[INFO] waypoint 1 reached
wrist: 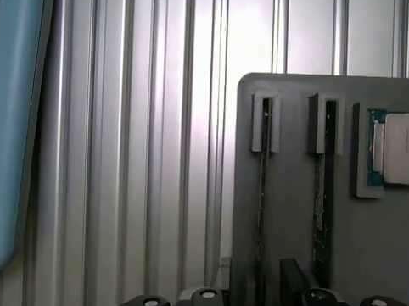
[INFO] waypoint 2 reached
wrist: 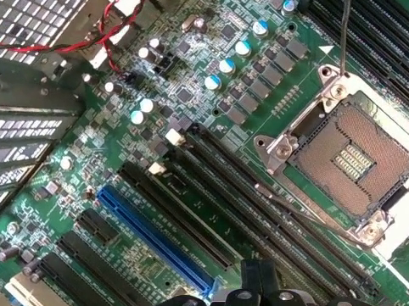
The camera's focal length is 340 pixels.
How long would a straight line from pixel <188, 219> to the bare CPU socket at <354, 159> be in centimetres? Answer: 10.5 cm
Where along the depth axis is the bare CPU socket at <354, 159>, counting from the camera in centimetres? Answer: 19.0 cm
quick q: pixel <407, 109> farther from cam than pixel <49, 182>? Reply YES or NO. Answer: NO
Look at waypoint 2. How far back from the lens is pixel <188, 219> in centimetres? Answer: 20.7 cm
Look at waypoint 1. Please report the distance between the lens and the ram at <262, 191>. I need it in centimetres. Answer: 20.8 cm
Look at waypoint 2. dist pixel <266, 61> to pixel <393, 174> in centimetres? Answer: 9.9 cm
